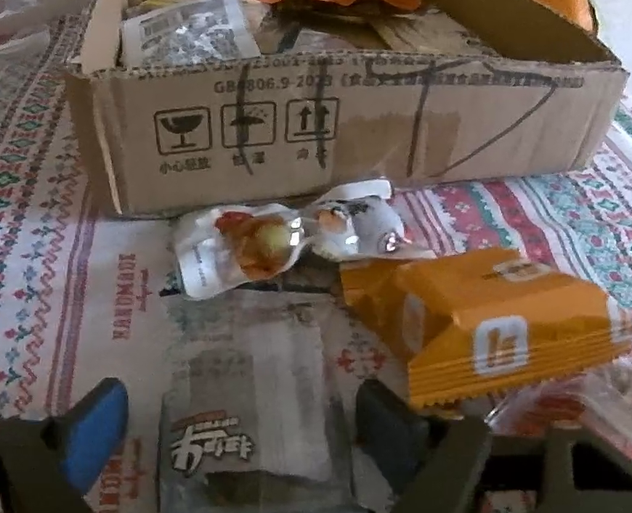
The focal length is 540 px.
1. the depth at the spot at pixel column 427, row 232, in millimetres? Leave out the unit.
229
2. Guess how far the spot at pixel column 53, row 236 is from the lens. (in millimetres) Leave out the unit.
207
3. The spot at pixel column 54, row 471 or the spot at pixel column 112, row 329: which one is nearer the camera?
spot at pixel column 54, row 471
4. How much distance lies between the spot at pixel column 532, row 449 and the spot at pixel column 112, row 329, point to point, in millimetres? Leave out the unit.
142
5. dist the spot at pixel column 574, row 134 to the spot at pixel column 613, row 289, in millimetres? Leave out the unit.
78
6. Estimate the real-world distance between the spot at pixel column 427, row 232 and the spot at pixel column 53, row 236. (in millimetres) Leave out the unit.
159
7. Say which is more distant from the camera: the spot at pixel column 532, row 449 or the spot at pixel column 613, row 289.
spot at pixel column 613, row 289
8. What distance separates the spot at pixel column 574, row 134 from the camera, in millimetres? Leave out the unit.
241
